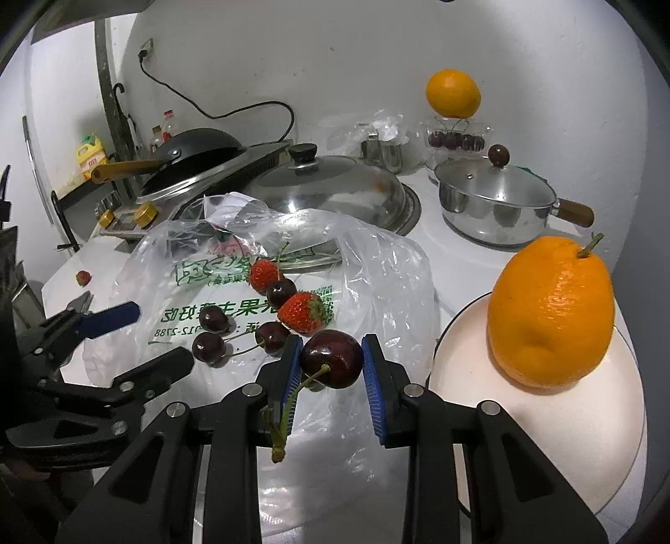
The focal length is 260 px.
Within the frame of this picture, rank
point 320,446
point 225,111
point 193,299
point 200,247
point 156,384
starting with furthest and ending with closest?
1. point 225,111
2. point 200,247
3. point 193,299
4. point 320,446
5. point 156,384

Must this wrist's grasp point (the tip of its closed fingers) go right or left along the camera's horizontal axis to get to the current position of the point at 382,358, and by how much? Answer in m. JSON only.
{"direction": "right", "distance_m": 0.019}

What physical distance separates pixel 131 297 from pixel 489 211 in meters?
0.368

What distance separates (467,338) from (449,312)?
0.150ft

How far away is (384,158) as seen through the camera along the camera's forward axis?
0.458 meters

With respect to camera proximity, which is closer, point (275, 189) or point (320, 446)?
point (320, 446)

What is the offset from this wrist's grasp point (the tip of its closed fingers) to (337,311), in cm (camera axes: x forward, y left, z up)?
(8.6, -0.4, 0.5)

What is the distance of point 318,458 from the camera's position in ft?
0.412

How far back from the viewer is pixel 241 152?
0.508m

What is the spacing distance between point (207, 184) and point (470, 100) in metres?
0.440

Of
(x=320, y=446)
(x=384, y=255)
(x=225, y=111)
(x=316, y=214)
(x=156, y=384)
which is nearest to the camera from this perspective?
(x=156, y=384)

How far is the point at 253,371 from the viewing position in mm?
186

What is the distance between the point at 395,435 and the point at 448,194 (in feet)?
0.907

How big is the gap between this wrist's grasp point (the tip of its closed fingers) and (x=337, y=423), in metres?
0.059

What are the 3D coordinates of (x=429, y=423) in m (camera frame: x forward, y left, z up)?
(0.060, -0.028, -0.042)

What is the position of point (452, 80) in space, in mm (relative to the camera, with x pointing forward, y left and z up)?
(285, -189, 301)

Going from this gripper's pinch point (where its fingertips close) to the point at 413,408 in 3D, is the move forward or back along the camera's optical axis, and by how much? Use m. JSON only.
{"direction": "back", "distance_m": 0.060}

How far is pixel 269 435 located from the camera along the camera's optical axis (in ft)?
0.208

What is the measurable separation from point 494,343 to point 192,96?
0.963m

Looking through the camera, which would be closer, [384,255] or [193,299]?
[384,255]

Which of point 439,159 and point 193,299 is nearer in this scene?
point 193,299

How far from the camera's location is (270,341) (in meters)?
0.187

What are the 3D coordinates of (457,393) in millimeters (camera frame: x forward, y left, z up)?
(137, -80, -75)

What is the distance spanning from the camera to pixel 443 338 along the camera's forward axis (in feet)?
0.472

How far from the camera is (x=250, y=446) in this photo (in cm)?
5.6

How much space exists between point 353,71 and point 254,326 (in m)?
0.562

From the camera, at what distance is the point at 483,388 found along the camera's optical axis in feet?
0.444
